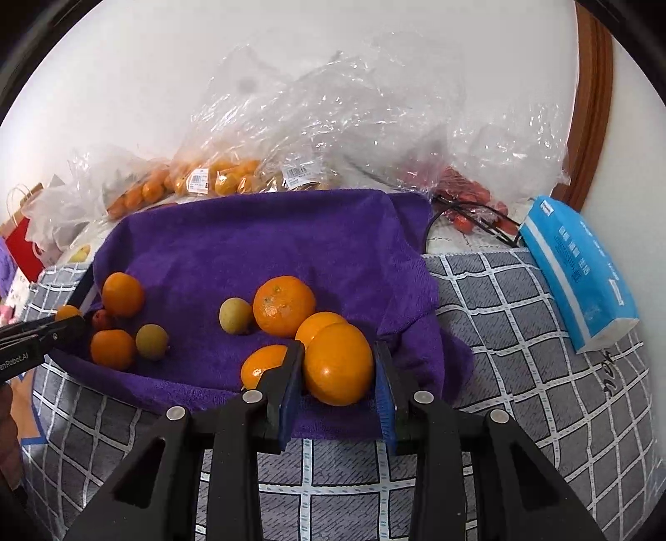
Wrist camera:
Question: Does the spot at (521, 103) lie beyond 4 in of the camera?
Answer: Yes.

Question: Does the spot at (195, 140) lie beyond 6 in of the camera?
Answer: Yes.

Question: Does the spot at (523, 137) lie beyond 22 in of the camera?
Answer: No.

Question: Does the spot at (492, 458) lie beyond 1 in of the camera?
Answer: Yes.

Question: Does the spot at (513, 132) lie beyond 20 in of the camera?
Answer: No.

Question: Does the spot at (228, 436) lie beyond 0.9 in of the camera?
Answer: Yes.

